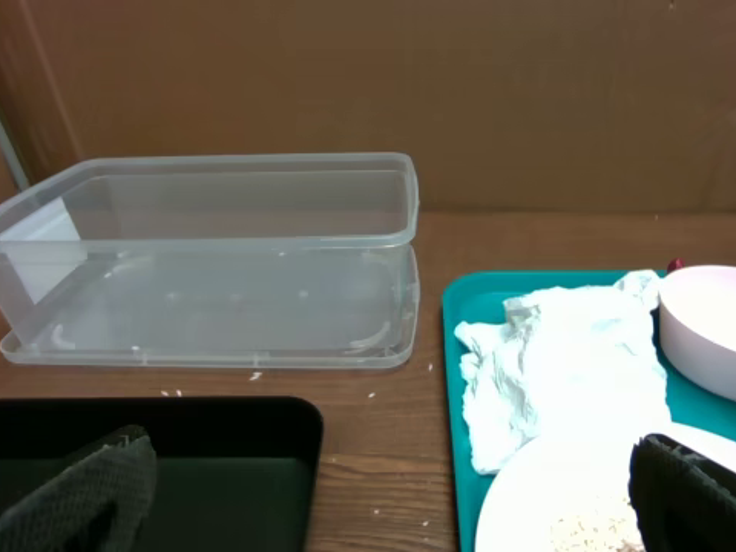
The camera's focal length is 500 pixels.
[request] Estimate depth: the spot at <555, 77>. Measure in cm. Digits only.
[reply] 52
[request] What's the camera's distance to the spot at <63, 124> (cm)? Digits only.
[reply] 64
[request] Depth reading at the spot at <60, 312> (cm)? Digits only.
[reply] 37
[request] Is the spot at <128, 446> farther from the camera than the spot at <640, 427>, or is it the other way around?
[reply] spot at <640, 427>
[request] Which one is deeper in the image, the spot at <341, 302> or the spot at <293, 91>?
[reply] spot at <293, 91>
